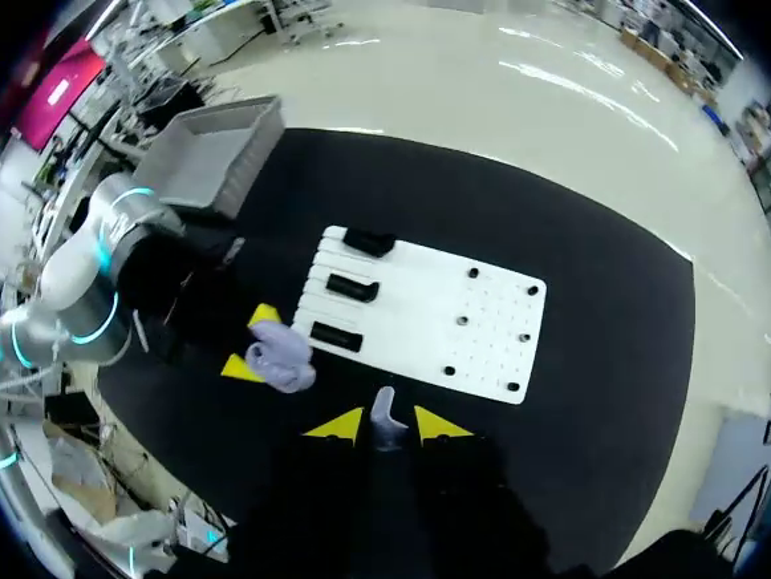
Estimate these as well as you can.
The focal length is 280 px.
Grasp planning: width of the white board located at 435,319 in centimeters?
About 15.4 centimetres.
